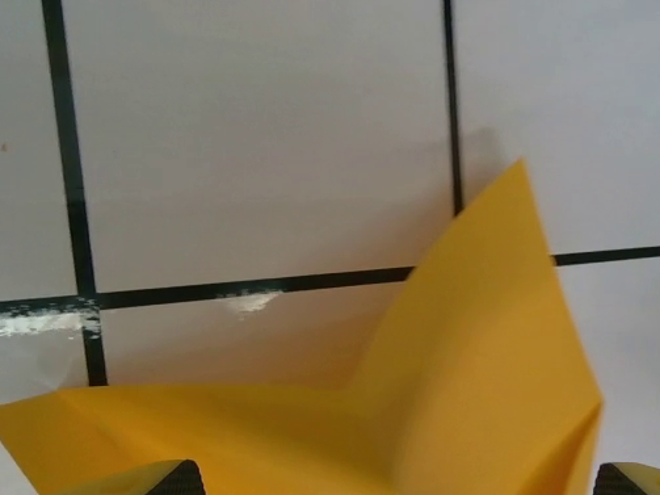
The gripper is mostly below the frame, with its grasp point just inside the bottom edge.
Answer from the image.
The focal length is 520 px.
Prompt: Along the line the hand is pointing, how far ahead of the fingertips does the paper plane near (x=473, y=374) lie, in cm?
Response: 6.4 centimetres

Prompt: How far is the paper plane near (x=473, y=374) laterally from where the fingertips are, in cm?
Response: right: 2.3 centimetres

